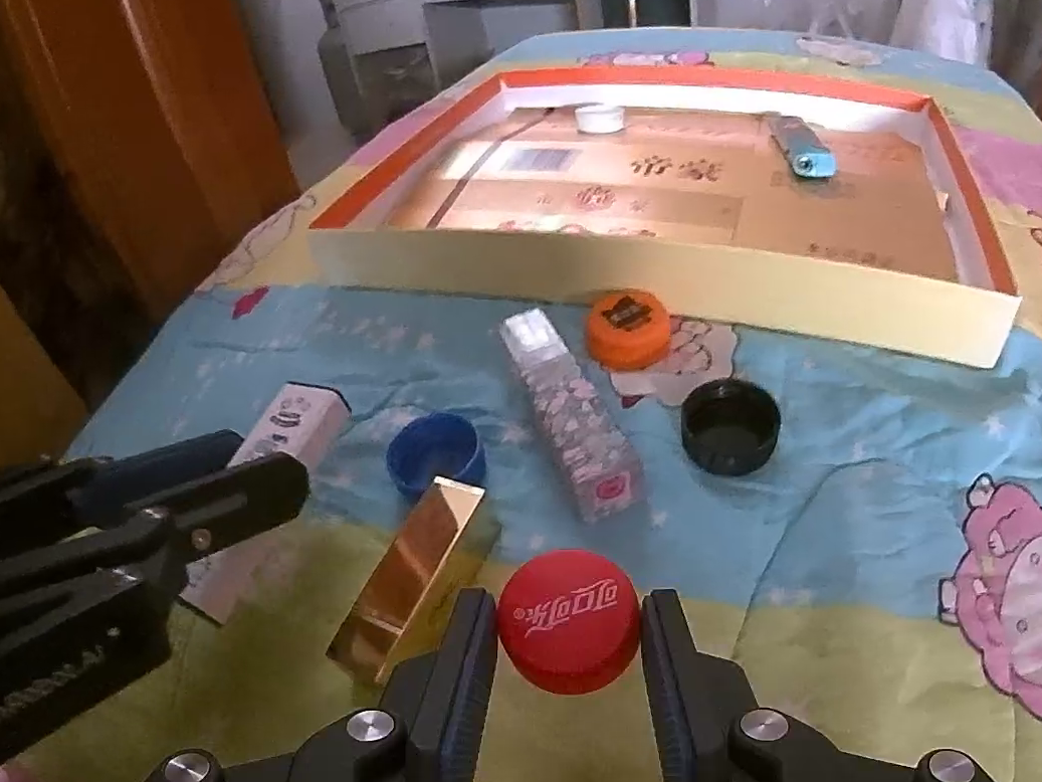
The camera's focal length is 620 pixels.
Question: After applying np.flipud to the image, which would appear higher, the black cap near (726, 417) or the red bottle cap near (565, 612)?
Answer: The red bottle cap.

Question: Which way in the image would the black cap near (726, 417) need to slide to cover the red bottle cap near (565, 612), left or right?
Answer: Left.

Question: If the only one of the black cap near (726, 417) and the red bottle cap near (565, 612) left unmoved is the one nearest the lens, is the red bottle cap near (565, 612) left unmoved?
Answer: Yes.

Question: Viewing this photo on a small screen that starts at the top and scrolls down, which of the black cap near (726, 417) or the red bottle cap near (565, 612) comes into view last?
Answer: The red bottle cap.

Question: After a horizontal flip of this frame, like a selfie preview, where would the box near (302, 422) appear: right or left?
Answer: Right.

